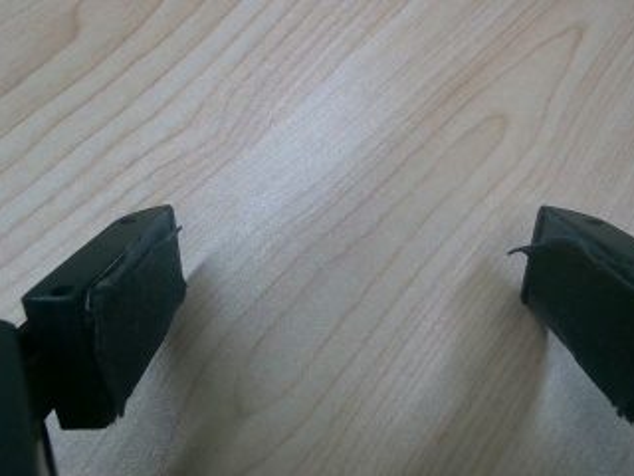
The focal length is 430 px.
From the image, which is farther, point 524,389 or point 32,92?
point 32,92

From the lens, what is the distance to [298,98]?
0.418 feet

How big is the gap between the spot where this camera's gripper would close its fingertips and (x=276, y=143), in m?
0.037

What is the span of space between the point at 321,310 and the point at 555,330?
4.9cm

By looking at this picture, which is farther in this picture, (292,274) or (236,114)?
(236,114)

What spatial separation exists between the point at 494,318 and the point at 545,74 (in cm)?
8.1

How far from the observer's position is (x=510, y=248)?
4.24 inches

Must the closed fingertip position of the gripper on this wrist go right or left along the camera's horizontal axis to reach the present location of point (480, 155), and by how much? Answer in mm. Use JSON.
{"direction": "right", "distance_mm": 34}

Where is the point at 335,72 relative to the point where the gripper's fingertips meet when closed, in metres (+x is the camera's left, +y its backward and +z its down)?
(0.005, -0.020, -0.053)

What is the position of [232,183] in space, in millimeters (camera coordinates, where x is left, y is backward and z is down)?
(23, -116, -15)

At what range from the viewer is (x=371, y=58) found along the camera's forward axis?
0.439ft

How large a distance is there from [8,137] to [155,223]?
0.073 metres

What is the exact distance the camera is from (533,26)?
0.139 meters

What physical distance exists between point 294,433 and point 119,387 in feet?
0.128

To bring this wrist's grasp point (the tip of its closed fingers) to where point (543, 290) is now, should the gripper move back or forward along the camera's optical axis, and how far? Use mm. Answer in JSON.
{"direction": "back", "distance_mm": 24}

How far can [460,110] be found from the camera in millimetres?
125

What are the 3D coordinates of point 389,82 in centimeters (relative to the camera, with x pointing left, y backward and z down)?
(-2.2, -13.0, -4.7)

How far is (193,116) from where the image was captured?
12.5cm

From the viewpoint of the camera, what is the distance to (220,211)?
11.2cm

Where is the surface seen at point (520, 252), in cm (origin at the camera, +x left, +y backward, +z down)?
(-5.1, -10.8, 0.4)

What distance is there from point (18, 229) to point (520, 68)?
0.149 meters

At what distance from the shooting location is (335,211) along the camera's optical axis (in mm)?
112

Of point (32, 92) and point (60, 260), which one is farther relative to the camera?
point (32, 92)

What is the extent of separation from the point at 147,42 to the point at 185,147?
44 mm

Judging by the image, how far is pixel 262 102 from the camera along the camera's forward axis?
127 mm
